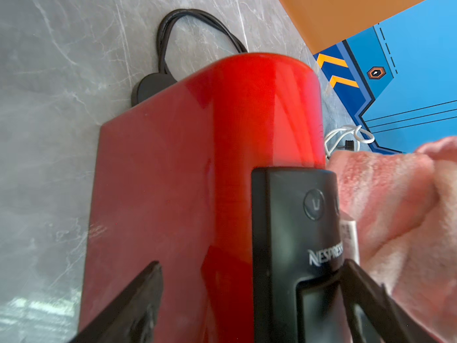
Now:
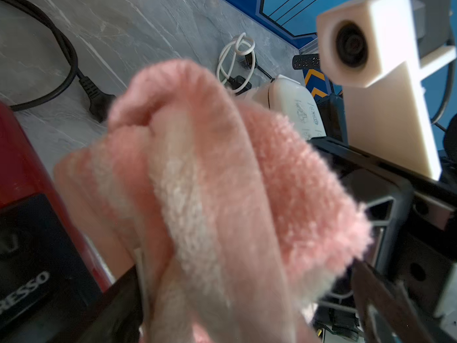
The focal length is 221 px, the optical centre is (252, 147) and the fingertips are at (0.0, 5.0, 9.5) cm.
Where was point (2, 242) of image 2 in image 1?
[313, 202]
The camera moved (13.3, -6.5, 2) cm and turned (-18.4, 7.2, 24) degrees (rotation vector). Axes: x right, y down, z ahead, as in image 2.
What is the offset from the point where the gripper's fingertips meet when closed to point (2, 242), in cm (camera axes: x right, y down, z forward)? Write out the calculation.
Match in image 1: (313, 202)
Lens distortion: small
With the camera's turn undone = (313, 202) rotated by (18.4, -7.2, -24) degrees = (286, 109)
Shift in x = 286 - 2 = 284 px
Pixels from centre = 286 - 252 = 34 px
Depth = (focal length * move right - pixels from centre * move ahead) / shift = (221 * 13.3 - 34 * 2) / 284 = (2939.3 - 68) / 284 = 2871.3 / 284 = 10.1 cm
Right of the camera ≈ -11.5 cm
Down from the camera ≈ 4.1 cm
From the fingertips = (right, down, depth) - fingertips = (-11.5, 4.1, 10.1) - (0.0, 5.0, 9.5) = (-11.5, -0.9, 0.6) cm
Between the fingers? no
